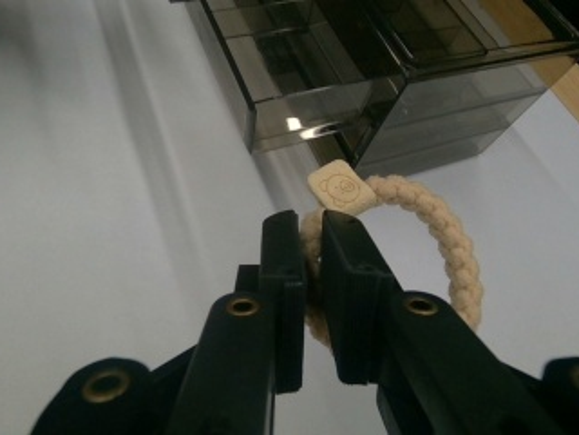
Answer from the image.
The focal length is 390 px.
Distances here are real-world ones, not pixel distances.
Can you measure the spot at pixel 502,22 to the spot at pixel 380,77?

The actual distance between the spot at pixel 502,22 and the spot at pixel 380,77 is close to 5.2 inches.

Can you tell me whether the spot at pixel 328,325 or the box at 364,82 is closer to the camera?

The nearer to the camera, of the spot at pixel 328,325 and the box at 364,82, is the spot at pixel 328,325.

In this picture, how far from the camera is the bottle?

I can't see the bottle here.

Locate a square tag with one point.

341,189

